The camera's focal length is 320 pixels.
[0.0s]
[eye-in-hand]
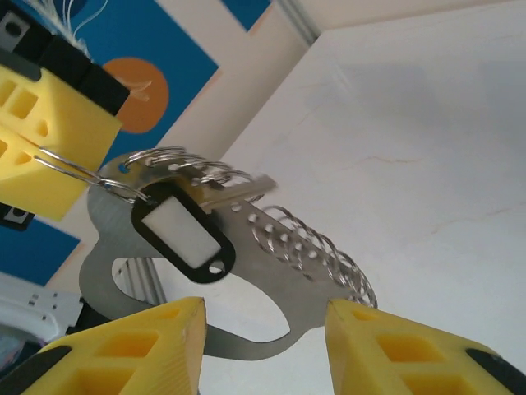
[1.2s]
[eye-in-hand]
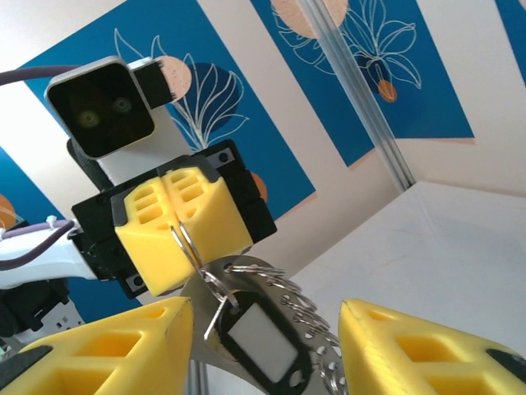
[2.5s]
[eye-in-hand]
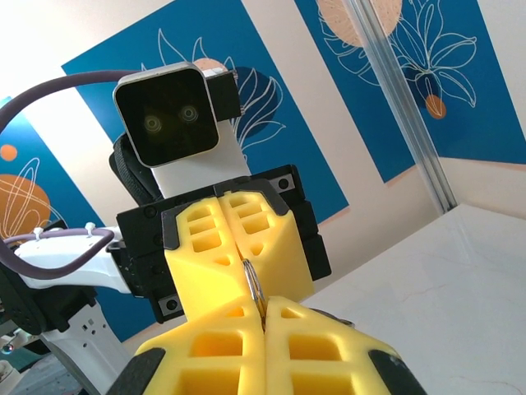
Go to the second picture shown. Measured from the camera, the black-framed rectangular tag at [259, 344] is eleven centimetres away.
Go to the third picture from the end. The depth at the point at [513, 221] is thirty centimetres.
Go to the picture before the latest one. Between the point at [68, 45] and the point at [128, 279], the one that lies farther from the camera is the point at [68, 45].
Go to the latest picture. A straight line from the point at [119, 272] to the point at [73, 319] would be twenty-one centimetres long.
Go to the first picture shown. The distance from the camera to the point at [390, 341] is seven centimetres.
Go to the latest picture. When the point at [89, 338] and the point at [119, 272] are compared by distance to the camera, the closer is the point at [119, 272].
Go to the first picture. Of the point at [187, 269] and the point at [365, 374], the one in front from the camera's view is the point at [365, 374].
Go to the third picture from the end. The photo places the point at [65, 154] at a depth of eleven centimetres.
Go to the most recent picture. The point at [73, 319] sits forty-three centimetres from the camera.
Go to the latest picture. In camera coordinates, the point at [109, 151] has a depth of seventy-two centimetres.
